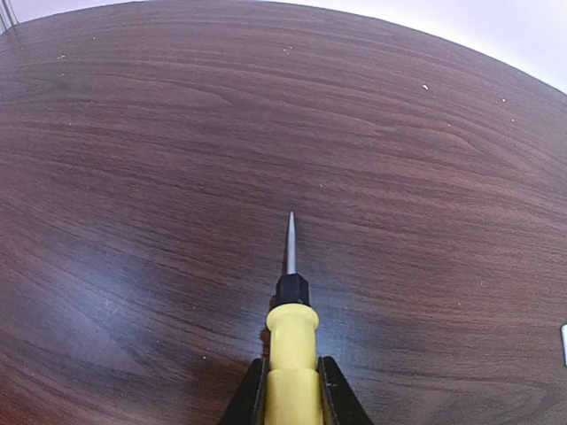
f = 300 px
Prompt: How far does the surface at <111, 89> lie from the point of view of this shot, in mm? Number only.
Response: 223

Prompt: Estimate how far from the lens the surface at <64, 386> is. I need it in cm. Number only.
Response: 10.3

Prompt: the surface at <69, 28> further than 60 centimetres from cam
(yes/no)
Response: No.

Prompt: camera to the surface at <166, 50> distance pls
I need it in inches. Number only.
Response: 10.3

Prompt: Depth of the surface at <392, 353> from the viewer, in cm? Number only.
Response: 12.9

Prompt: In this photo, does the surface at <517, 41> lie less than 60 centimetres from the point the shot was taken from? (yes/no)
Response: Yes.

